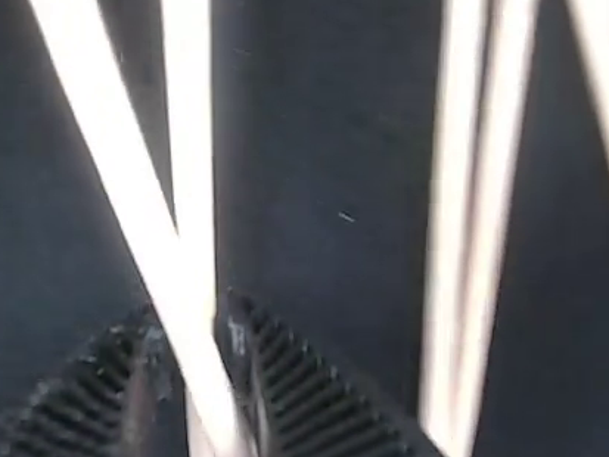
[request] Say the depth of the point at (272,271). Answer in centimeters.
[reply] 14.4
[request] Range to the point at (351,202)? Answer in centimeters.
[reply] 14.4
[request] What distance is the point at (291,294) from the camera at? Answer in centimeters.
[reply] 14.7
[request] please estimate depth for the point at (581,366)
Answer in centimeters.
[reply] 17.0
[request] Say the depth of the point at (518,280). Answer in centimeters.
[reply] 15.9
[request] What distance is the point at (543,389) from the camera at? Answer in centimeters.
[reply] 17.0
